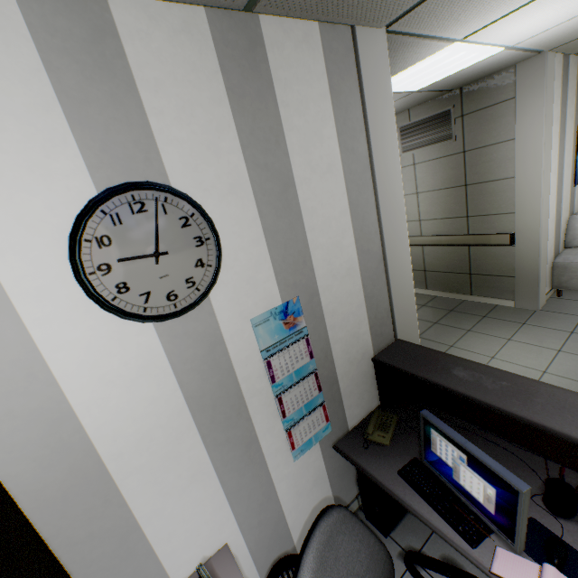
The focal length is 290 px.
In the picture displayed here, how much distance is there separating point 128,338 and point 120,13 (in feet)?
4.14

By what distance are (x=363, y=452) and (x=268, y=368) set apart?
2.96ft

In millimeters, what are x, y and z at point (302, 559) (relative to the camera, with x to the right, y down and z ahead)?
(52, 1006, 1075)

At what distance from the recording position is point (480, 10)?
1.90 metres

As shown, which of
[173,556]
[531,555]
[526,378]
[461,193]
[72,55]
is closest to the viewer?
[72,55]

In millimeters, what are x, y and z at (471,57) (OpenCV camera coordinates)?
(1796, -2275, 2838)

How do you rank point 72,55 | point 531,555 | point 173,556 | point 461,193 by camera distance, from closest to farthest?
point 72,55 → point 531,555 → point 173,556 → point 461,193

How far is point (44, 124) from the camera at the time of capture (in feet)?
3.32

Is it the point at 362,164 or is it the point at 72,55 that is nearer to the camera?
the point at 72,55

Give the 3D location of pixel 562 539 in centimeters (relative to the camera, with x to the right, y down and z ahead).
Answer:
(120, 111, 127)

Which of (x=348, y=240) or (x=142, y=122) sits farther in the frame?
(x=348, y=240)

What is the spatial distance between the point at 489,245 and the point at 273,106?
4382 mm

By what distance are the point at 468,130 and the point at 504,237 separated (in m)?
1.66

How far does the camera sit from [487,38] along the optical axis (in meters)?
2.43

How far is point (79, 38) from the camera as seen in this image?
104 centimetres

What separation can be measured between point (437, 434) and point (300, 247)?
124 cm

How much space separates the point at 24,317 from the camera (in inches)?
41.1

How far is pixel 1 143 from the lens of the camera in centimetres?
96

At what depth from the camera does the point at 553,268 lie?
4.39m

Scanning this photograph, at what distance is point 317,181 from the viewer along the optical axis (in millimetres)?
1718

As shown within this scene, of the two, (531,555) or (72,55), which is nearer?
(72,55)

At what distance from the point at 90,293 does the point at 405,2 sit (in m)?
2.17

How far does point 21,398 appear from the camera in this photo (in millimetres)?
1067
